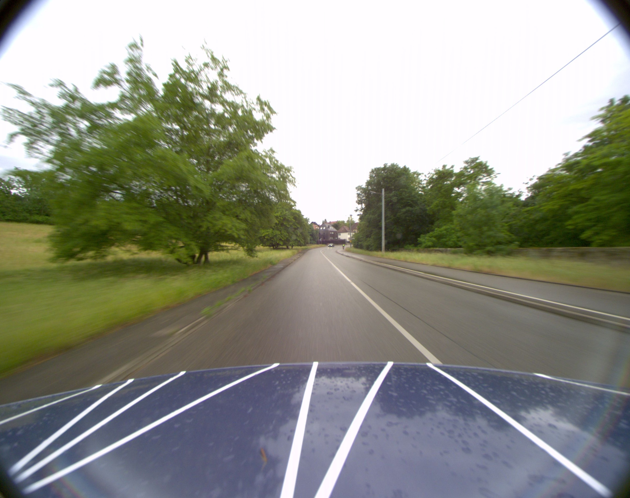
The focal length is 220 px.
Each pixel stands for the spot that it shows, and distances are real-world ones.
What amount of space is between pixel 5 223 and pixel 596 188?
92319 mm

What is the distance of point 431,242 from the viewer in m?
25.8

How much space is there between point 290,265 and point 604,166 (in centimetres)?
2315

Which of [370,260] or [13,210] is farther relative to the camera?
[13,210]

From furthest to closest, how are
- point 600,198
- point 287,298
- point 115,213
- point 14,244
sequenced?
point 14,244, point 600,198, point 115,213, point 287,298

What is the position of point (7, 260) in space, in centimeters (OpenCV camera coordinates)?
(-3052, 87, 2186)

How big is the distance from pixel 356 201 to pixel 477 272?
95.8 feet

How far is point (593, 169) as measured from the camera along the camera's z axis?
15.2 metres

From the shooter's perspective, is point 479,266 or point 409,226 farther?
point 409,226

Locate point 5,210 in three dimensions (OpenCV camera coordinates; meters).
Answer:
(-72.44, -9.61, 51.65)

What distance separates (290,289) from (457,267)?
1040 centimetres

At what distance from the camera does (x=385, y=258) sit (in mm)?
25566

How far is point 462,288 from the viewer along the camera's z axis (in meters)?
7.93

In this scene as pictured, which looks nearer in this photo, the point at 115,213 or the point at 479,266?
the point at 115,213

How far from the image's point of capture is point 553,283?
7707mm

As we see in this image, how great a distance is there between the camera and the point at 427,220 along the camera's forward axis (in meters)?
33.6

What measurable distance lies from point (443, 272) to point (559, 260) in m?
6.09

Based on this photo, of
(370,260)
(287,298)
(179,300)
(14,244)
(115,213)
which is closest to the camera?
(179,300)

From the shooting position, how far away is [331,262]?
23.8 meters

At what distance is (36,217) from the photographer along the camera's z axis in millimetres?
54143

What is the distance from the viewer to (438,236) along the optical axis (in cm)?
2605

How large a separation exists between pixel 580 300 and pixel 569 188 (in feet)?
68.2

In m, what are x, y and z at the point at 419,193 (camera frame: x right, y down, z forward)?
(18.57, -10.35, 39.80)
